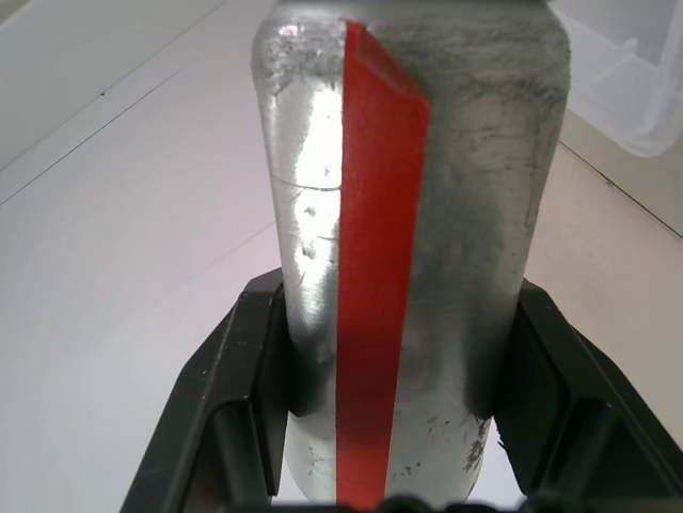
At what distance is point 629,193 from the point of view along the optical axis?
8.74 inches

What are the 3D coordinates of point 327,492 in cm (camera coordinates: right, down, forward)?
(-0.5, 5.0, 8.5)

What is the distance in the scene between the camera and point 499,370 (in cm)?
7.6

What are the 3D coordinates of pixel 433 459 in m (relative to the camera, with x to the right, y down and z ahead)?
(0.016, 0.039, 0.078)

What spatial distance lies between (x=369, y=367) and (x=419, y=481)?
3.2 centimetres

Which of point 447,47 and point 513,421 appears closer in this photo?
point 447,47

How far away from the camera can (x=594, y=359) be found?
0.212 feet

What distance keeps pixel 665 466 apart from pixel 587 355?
0.017 m

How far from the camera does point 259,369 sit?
0.203 feet

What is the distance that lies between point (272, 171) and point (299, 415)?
0.047 m

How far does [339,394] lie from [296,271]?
0.022 m

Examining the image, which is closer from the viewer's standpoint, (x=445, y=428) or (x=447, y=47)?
(x=447, y=47)

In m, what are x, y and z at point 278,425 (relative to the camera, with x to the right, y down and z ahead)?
(-0.012, 0.030, 0.072)

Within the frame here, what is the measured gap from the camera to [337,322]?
64 millimetres

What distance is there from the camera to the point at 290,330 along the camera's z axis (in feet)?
0.240

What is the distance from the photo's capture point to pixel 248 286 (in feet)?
0.260

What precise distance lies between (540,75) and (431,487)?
77 millimetres

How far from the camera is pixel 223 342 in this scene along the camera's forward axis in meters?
0.067

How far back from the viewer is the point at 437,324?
0.207 ft

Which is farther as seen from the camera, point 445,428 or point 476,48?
point 445,428

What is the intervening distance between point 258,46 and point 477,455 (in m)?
0.087
